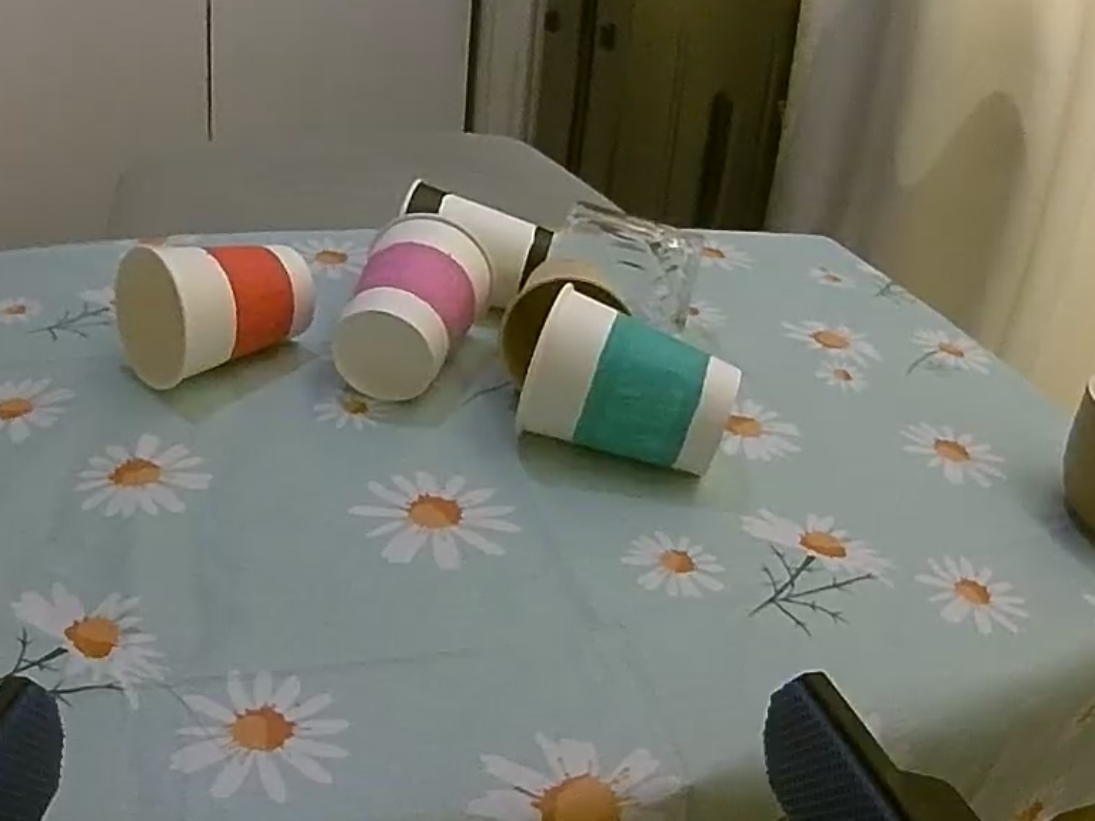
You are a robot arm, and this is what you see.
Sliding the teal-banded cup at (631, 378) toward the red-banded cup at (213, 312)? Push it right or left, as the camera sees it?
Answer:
Left.
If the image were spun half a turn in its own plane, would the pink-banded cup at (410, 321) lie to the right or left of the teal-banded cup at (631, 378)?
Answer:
Right.
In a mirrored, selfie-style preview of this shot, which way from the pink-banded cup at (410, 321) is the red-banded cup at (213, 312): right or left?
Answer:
Right.
